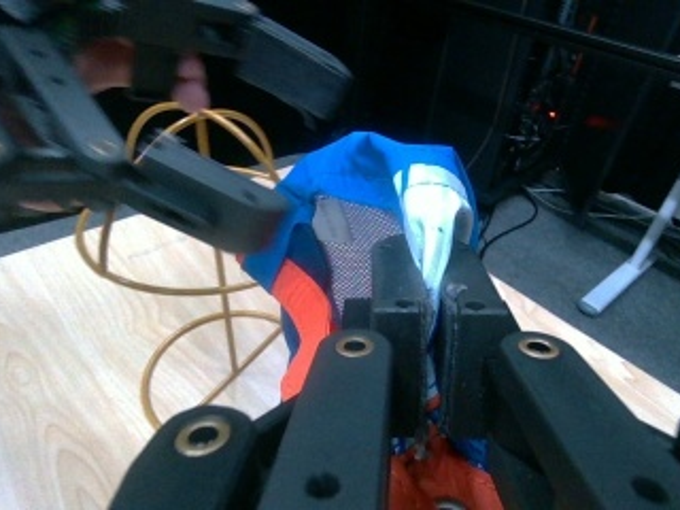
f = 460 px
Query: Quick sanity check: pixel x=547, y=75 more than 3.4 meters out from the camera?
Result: No
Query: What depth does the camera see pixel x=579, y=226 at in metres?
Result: It's roughly 1.82 meters from the lens.
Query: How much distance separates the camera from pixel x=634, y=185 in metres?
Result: It's 1.80 meters away.
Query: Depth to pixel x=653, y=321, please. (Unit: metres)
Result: The camera is 1.41 meters from pixel x=653, y=321.
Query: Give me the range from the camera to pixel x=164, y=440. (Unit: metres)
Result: About 0.06 meters from the camera.
